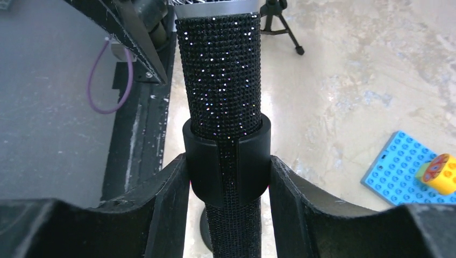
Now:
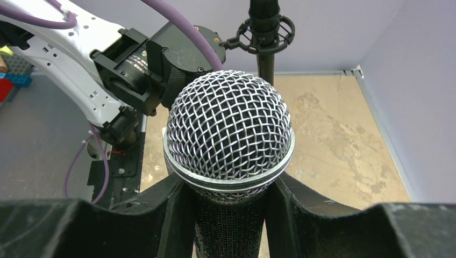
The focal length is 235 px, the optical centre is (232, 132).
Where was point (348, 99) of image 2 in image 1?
out of view
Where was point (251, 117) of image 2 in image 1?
moved
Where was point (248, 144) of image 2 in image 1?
moved
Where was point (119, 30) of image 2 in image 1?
out of view
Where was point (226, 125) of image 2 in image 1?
moved
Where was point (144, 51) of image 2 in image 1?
out of view
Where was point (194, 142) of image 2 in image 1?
moved
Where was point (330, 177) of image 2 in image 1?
[410, 104]
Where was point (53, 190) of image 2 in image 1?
[77, 91]
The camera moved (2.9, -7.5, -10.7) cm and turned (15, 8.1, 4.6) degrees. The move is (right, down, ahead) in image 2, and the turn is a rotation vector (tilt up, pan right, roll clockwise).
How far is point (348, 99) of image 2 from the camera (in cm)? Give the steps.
Same point in image 1: out of view, so can't triangulate
Estimated depth: about 77.1 cm
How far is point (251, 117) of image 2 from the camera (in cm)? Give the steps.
Same point in image 1: it moved, so can't triangulate
Estimated depth: about 8.2 cm
